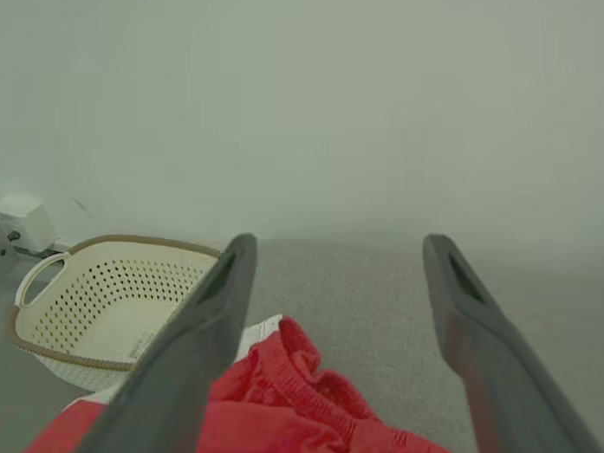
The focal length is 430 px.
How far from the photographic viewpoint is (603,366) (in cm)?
27.3

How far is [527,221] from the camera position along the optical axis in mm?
455

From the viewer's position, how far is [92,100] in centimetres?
55.6

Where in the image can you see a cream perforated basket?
[110,306]

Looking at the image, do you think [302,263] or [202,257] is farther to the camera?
[202,257]

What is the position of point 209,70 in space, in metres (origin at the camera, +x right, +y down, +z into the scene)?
(-0.105, -0.176, 0.479)

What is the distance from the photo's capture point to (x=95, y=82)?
538 millimetres

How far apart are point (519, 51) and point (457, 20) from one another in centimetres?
6.3

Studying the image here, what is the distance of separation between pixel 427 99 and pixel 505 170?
0.112 m

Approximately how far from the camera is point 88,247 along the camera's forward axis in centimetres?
66.9

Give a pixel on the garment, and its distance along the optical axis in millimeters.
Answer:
(296, 444), 227 millimeters

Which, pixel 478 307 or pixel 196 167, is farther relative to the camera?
pixel 196 167

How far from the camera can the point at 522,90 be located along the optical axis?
0.383m

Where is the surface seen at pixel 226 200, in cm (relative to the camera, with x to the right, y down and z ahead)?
(-10.1, -3.5, 57.7)

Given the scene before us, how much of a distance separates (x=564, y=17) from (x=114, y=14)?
1.513 ft

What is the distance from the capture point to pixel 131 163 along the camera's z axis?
1.952 feet

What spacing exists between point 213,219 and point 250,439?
404 millimetres

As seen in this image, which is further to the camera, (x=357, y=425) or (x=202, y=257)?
(x=202, y=257)

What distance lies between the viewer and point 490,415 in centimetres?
6.7
